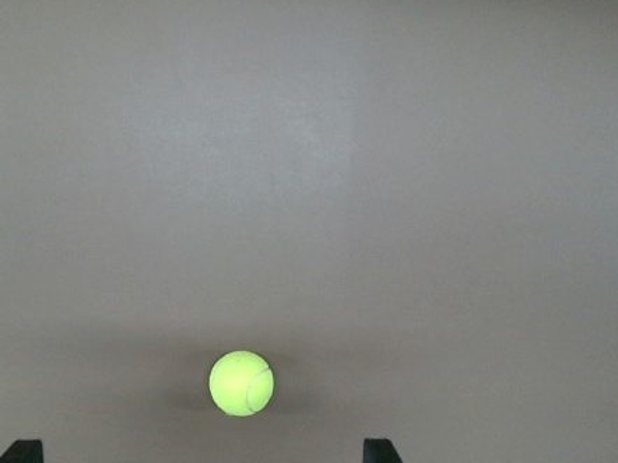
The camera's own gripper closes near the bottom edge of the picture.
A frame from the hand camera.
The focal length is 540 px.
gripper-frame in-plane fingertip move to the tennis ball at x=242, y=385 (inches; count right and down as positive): [0.5, 4.1]
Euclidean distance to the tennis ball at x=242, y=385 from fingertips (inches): 14.5
